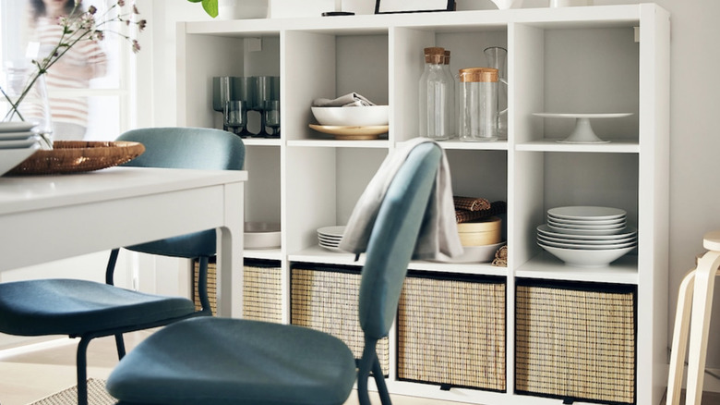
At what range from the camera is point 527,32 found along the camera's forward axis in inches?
109

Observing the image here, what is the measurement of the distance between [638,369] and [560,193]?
2.25 ft

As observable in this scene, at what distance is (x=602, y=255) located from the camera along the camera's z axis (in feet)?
8.84

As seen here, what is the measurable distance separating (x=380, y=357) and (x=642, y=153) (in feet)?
3.45

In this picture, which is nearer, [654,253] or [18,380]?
[654,253]

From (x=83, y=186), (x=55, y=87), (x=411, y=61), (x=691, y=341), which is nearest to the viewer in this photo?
(x=83, y=186)

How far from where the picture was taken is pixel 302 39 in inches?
119

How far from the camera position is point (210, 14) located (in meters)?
3.08

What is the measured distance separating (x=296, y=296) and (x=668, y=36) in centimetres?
145

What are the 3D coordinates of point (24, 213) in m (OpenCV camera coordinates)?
(-0.52, 0.02, 1.40)

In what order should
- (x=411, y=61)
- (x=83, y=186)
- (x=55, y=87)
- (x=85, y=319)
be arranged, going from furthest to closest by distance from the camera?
(x=55, y=87)
(x=411, y=61)
(x=85, y=319)
(x=83, y=186)

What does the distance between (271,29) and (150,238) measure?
1.46m

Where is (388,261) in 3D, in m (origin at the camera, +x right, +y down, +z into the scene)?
(0.05, 0.09, 1.45)

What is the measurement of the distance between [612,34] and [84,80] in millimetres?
2008

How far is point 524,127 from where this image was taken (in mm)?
2779

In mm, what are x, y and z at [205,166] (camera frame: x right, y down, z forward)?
(-395, -91, 2312)

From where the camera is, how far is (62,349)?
346 centimetres

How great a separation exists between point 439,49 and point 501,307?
0.83 metres

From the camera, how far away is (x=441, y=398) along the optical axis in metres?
2.87

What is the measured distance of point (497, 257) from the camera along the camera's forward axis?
9.16 feet

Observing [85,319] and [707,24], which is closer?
[85,319]

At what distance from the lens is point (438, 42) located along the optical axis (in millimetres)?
3162

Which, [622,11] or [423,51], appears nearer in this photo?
[622,11]
